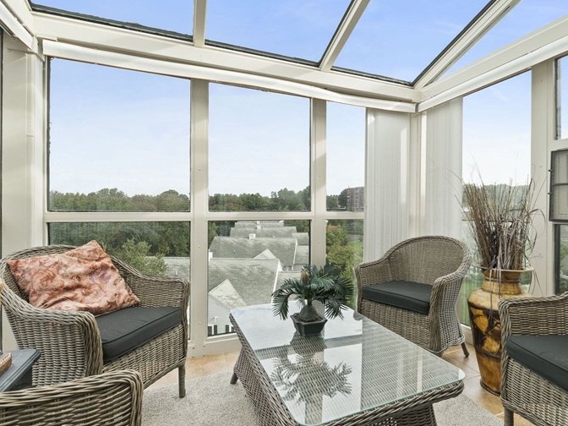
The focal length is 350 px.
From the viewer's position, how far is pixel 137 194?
2740 mm

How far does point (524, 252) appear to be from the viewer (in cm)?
218

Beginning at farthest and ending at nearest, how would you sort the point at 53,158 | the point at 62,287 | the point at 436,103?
the point at 436,103 > the point at 53,158 > the point at 62,287

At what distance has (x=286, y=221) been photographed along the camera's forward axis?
3103mm

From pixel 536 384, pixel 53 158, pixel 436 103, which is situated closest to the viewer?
pixel 536 384

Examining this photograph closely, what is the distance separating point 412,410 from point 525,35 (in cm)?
257

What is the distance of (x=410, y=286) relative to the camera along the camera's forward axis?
2695mm

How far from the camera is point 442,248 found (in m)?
2.80

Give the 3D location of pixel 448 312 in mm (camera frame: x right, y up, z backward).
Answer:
(1162, -694, -2435)

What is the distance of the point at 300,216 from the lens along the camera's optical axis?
3110mm

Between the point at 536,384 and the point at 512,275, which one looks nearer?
the point at 536,384

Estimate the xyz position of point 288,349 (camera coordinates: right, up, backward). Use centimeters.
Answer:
(3, -63, -166)

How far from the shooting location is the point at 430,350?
2.31 m

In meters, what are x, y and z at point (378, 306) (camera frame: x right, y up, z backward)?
(0.73, -0.71, -2.67)

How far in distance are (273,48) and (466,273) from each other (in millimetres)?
2252

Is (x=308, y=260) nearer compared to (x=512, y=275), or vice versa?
(x=512, y=275)

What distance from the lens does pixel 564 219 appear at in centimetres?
221

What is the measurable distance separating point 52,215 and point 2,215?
0.90ft

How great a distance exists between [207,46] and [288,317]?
209 centimetres

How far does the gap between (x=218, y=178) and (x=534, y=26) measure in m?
2.54

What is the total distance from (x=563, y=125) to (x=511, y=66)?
0.55 m

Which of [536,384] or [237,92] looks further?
[237,92]

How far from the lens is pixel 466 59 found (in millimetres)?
2827
